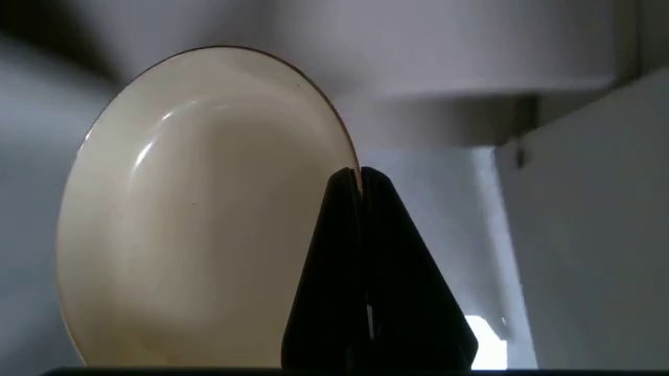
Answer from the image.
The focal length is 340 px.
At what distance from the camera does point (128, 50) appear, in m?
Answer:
0.330 meters.
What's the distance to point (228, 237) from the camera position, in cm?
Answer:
16.1 centimeters.
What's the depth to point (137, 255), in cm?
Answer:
16.0 centimeters.
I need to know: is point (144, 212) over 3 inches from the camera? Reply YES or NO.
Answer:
YES.
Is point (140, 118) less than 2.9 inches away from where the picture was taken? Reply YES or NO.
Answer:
NO.
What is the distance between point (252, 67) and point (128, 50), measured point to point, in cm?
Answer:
26.1 centimeters.
